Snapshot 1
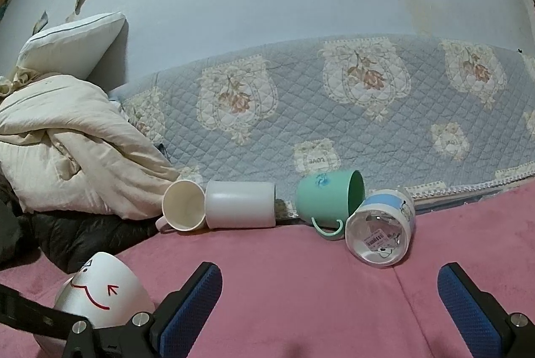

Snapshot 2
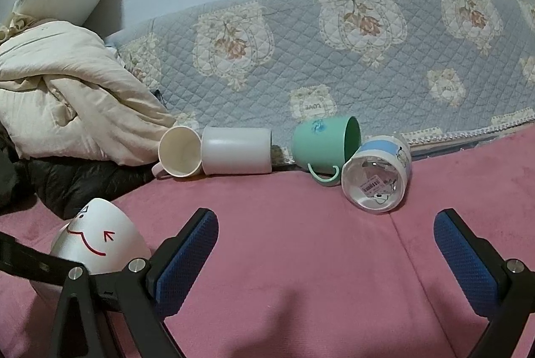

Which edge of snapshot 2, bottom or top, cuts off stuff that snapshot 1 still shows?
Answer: Top
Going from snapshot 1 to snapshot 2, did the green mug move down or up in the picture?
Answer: Up
